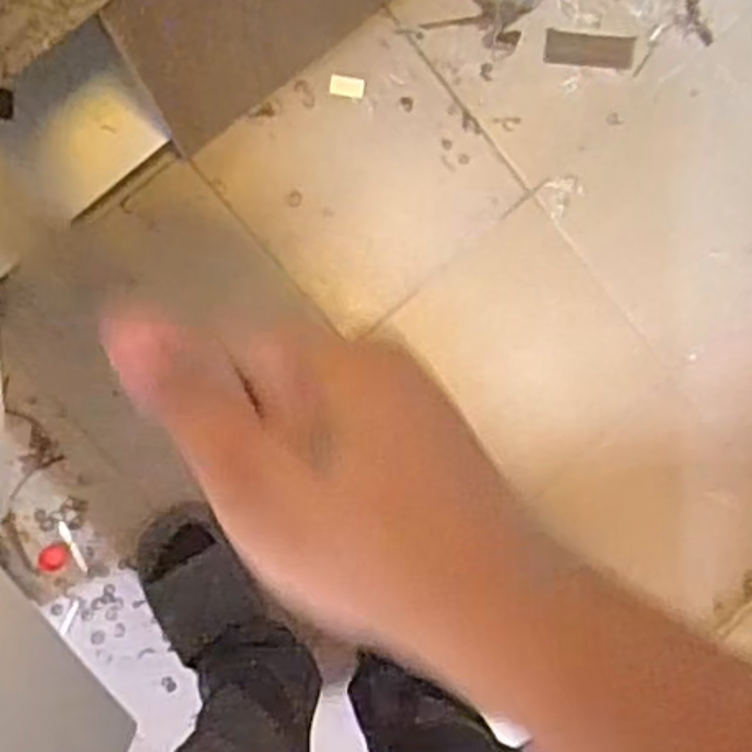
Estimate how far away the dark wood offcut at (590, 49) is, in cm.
116.9
